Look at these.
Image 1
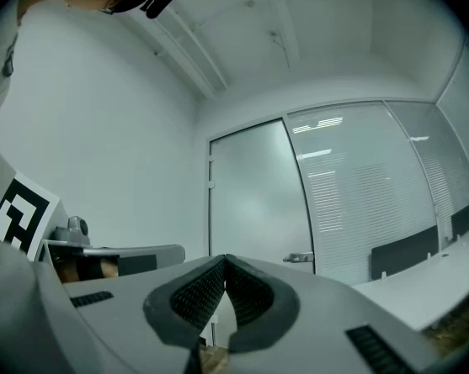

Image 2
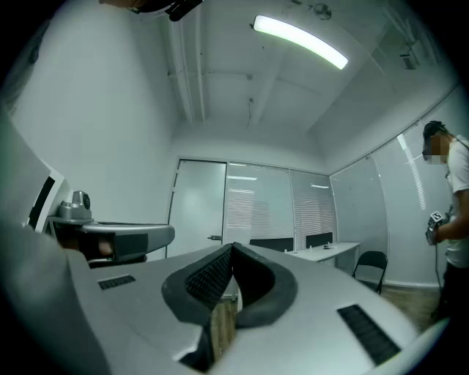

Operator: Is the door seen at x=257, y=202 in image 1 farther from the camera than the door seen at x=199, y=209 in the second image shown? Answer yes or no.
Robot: no
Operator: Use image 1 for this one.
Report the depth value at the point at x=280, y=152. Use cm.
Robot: 115.4
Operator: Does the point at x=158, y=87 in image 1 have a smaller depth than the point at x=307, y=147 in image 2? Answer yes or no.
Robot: yes
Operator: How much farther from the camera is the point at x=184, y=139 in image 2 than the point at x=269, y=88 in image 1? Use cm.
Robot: 62.1
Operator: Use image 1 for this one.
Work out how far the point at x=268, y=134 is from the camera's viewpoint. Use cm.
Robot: 125.7
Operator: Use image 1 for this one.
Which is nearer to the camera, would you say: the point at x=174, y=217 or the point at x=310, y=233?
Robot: point at x=310, y=233
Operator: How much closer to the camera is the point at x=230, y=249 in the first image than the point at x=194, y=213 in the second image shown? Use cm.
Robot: 65.1
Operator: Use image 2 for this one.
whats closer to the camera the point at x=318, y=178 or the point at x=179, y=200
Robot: point at x=179, y=200
